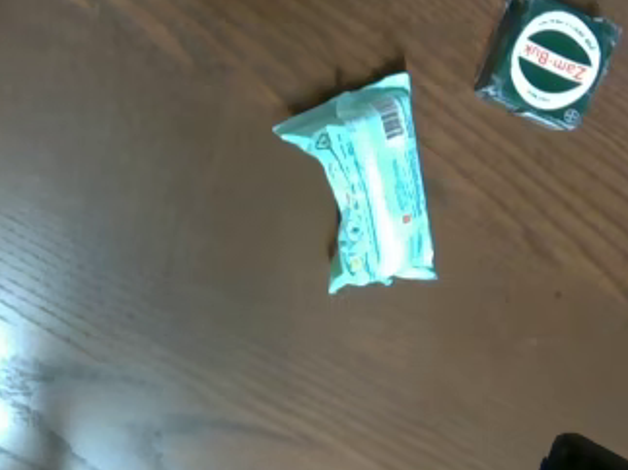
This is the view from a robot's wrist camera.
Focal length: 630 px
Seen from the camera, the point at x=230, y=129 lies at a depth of 36.5 centimetres.
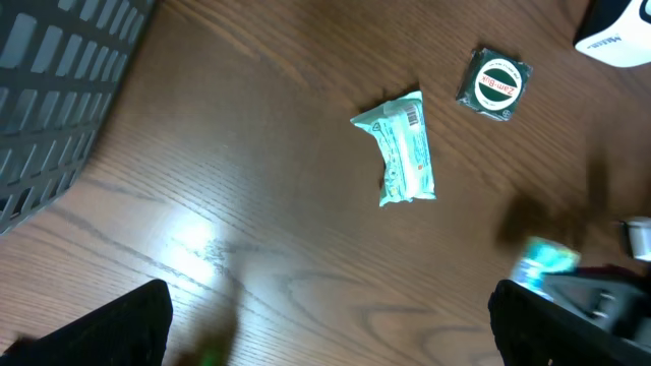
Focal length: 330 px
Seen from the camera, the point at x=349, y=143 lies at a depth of 37.7 centimetres.
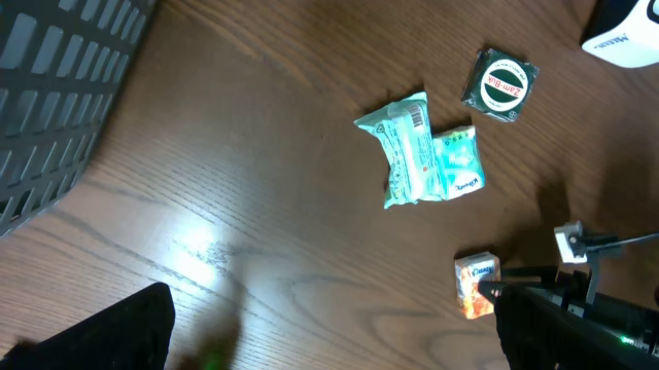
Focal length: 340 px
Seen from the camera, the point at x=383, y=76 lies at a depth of 36.8 centimetres.
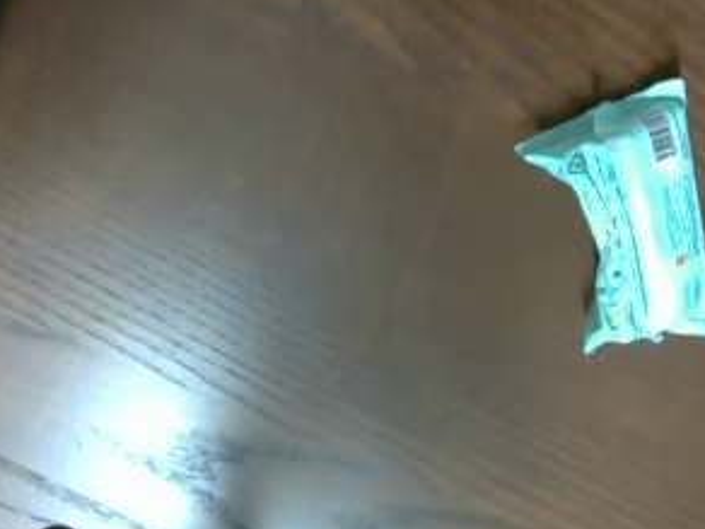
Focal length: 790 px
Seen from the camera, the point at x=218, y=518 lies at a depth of 38.8 centimetres.
